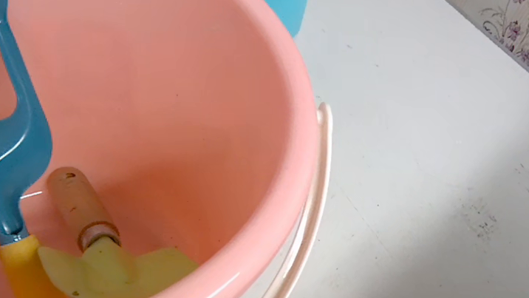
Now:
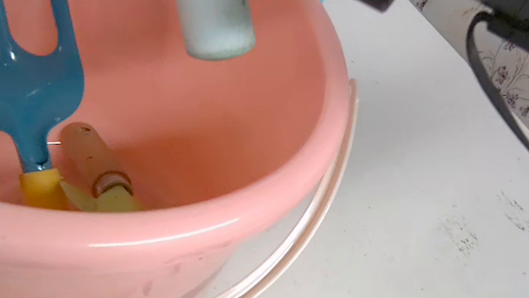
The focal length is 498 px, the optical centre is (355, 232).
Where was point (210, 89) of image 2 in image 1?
[185, 122]
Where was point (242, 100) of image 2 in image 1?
[217, 132]
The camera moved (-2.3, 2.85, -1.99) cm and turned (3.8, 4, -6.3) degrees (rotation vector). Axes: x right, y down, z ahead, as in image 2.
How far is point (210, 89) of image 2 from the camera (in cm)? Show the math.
In image 1: (185, 122)
Lens distortion: small, but non-square pixels can throw off triangulation
Depth by eye ≈ 29.8 cm
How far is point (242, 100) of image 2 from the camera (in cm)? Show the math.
In image 1: (217, 132)
Lens distortion: small, but non-square pixels can throw off triangulation
Depth by eye ≈ 28.5 cm
